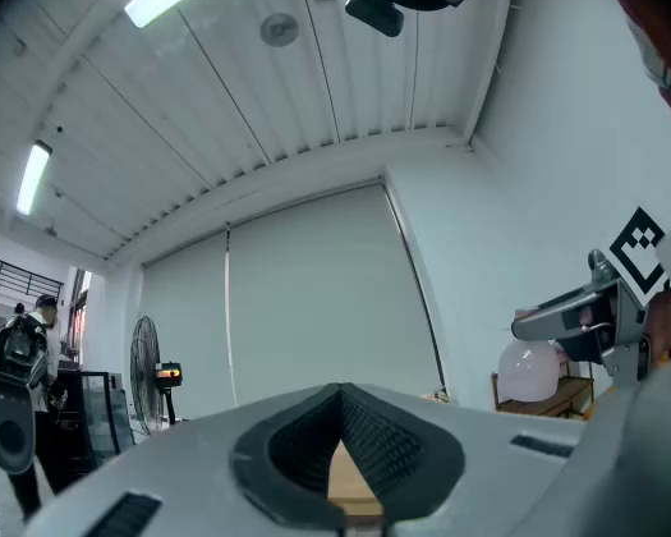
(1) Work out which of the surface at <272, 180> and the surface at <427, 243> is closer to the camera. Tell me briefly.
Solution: The closer one is the surface at <427, 243>.
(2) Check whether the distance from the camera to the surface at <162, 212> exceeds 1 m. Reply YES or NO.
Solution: YES
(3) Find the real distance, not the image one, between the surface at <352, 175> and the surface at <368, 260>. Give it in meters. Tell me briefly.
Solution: Roughly 0.93 m.
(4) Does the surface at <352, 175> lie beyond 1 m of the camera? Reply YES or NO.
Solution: YES
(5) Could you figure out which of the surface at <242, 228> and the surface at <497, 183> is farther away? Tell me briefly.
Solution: the surface at <242, 228>
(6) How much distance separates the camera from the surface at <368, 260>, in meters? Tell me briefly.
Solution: Close to 1.65 m.
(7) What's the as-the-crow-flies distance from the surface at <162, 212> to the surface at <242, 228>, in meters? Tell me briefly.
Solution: approx 1.22 m
